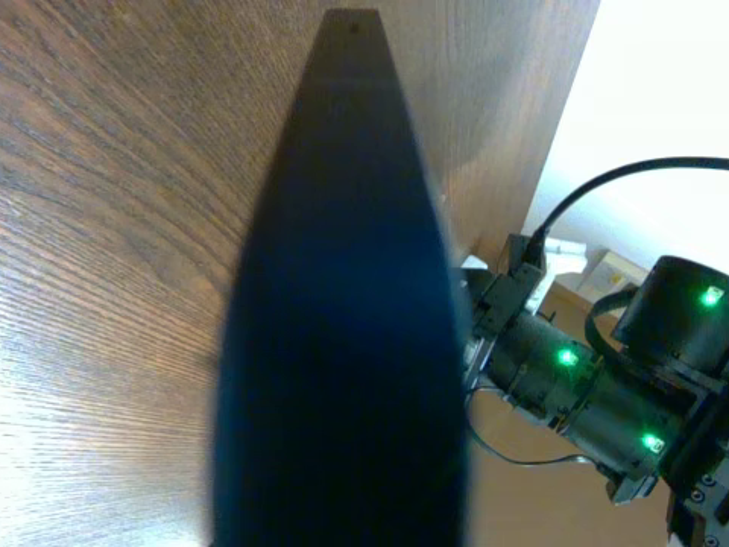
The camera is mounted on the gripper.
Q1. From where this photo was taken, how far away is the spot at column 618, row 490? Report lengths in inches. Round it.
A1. about 12 inches

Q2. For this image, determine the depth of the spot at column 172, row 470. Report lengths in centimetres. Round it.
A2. about 28 centimetres

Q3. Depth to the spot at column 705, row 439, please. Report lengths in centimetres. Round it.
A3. about 27 centimetres

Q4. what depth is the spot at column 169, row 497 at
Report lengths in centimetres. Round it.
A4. about 7 centimetres

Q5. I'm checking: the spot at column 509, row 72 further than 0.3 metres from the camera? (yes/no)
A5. yes

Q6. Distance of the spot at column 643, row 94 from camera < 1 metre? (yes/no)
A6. yes

